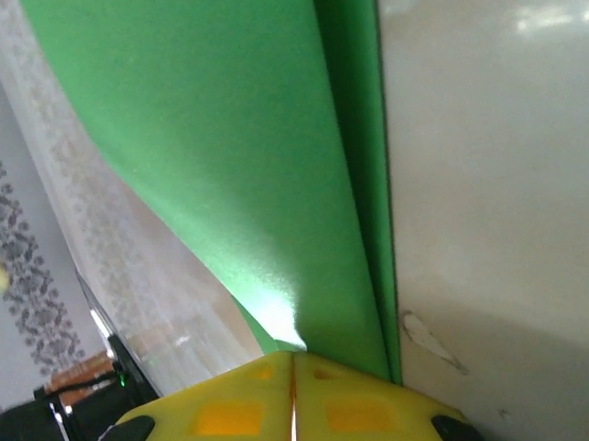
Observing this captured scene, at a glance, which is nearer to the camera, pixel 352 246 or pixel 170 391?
pixel 352 246

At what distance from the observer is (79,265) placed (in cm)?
55.4

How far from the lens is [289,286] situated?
0.08 m

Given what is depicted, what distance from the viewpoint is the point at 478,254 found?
0.168ft

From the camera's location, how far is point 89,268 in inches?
17.91

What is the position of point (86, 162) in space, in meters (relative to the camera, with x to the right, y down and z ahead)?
(-0.122, -0.034, 0.242)

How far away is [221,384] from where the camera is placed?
7.5 centimetres

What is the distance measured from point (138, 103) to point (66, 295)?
70.8 cm

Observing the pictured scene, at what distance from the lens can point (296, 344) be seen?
89mm

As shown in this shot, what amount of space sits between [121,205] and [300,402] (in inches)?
6.61

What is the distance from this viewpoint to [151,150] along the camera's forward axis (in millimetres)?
69

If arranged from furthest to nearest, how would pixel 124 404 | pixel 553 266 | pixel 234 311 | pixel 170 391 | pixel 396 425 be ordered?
1. pixel 124 404
2. pixel 170 391
3. pixel 234 311
4. pixel 396 425
5. pixel 553 266

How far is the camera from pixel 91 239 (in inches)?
13.83

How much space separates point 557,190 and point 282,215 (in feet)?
0.12

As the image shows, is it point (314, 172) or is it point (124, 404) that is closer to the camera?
point (314, 172)

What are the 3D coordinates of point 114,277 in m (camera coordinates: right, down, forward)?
(-0.142, 0.045, 0.328)

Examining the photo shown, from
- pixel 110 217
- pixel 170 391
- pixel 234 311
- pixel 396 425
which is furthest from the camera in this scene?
pixel 170 391

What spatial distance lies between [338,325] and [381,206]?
2.6cm

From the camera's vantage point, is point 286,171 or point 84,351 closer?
point 286,171

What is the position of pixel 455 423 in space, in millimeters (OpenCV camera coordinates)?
(24, 30, 62)

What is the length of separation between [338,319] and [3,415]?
443 millimetres

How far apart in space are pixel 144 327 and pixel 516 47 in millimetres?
300

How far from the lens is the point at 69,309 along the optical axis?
2.217 feet
